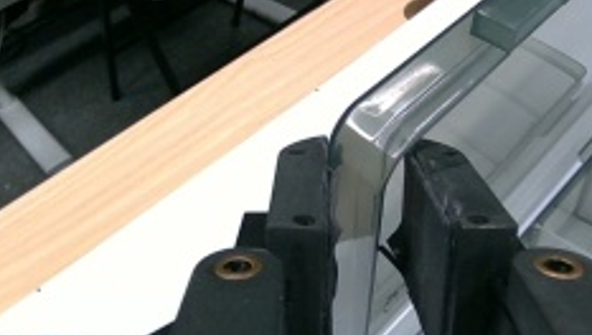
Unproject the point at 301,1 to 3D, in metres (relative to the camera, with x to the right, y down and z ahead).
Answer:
(0.019, -0.522, 1.754)

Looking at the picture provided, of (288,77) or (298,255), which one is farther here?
(288,77)

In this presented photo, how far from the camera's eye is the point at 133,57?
166.5 centimetres

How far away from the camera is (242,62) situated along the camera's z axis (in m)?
0.44

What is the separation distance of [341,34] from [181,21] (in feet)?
4.77

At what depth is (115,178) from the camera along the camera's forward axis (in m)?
0.37

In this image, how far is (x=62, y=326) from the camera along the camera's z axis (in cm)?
26.9

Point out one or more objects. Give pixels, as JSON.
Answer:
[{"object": "lid", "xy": [369, 211]}]

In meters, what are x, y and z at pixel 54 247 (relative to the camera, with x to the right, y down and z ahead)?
(-0.142, 0.048, 0.333)

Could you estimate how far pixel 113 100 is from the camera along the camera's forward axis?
153.4 cm

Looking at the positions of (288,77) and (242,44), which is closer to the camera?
(288,77)

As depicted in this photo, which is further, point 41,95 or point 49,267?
point 41,95

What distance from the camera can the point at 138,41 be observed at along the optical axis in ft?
5.64

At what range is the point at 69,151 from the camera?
1.41m

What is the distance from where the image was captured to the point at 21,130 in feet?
4.78

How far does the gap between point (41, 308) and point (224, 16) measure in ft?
5.23

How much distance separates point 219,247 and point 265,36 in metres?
1.44
